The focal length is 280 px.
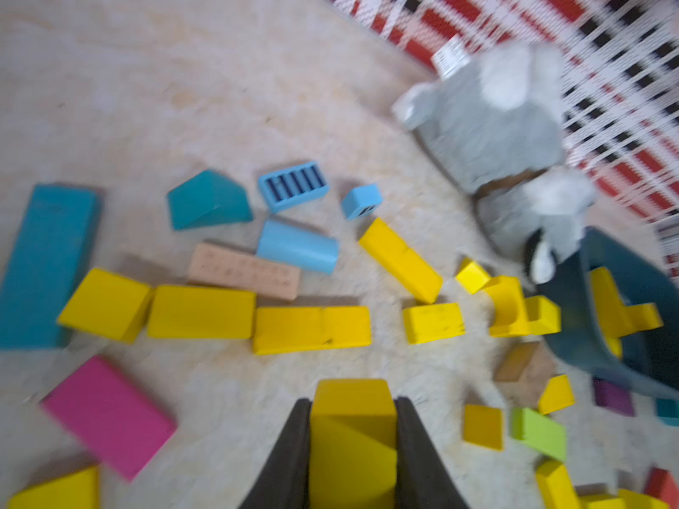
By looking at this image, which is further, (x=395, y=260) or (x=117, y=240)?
(x=395, y=260)

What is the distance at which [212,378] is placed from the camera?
19.4cm

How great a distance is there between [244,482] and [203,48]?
335 mm

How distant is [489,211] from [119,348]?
349 mm

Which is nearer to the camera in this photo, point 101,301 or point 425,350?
point 101,301

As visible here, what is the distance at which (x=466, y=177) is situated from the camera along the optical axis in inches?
12.55

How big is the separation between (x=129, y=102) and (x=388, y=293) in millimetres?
260

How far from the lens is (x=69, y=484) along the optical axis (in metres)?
0.144

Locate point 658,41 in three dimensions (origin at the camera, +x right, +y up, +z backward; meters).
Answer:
(0.449, 0.281, -0.379)

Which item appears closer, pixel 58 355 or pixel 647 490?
pixel 58 355

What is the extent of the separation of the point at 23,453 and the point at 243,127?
0.795 feet

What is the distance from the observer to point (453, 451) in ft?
0.804

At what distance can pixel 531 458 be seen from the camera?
0.903 ft

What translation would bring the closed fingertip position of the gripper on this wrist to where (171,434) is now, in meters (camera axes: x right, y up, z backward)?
(-0.098, -0.045, -0.069)

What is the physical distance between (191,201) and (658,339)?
618 mm

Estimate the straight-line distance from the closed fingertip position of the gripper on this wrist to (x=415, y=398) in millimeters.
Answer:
177

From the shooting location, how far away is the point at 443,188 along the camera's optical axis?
1.152ft

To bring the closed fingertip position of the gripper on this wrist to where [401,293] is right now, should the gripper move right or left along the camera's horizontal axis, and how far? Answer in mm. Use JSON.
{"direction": "right", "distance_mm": 57}

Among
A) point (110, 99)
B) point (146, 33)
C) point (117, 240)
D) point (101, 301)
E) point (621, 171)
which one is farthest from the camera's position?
point (621, 171)

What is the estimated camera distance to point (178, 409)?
182 millimetres

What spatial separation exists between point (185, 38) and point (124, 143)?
12.2 centimetres

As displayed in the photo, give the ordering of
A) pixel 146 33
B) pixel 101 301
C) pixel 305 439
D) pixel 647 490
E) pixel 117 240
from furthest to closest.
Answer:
pixel 647 490 > pixel 146 33 > pixel 117 240 > pixel 101 301 > pixel 305 439

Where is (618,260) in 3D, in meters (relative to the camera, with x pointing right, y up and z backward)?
(0.379, -0.007, -0.371)

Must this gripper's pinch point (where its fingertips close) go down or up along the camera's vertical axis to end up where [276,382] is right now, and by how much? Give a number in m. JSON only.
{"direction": "down", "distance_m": 0.037}

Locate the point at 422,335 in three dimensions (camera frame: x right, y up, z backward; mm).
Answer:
(75, -67, -253)

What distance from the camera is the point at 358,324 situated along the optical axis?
23.1 cm

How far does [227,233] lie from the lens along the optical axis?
8.97 inches
